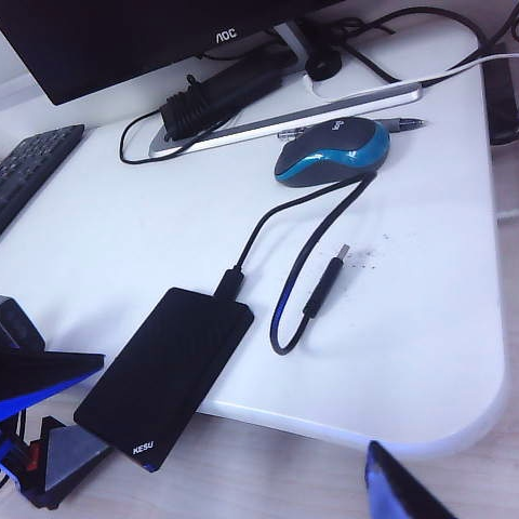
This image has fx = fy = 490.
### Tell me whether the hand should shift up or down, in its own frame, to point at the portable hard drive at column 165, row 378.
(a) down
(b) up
a

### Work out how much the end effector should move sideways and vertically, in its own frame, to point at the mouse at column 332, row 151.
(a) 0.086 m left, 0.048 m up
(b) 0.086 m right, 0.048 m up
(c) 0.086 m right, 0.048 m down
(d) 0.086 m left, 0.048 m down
c

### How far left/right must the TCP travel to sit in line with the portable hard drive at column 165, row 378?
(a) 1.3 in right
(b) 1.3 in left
b

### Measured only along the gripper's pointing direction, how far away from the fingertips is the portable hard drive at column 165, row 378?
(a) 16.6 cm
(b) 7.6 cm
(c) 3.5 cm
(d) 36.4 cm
a

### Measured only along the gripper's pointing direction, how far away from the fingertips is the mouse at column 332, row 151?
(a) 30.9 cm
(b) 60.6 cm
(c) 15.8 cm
a

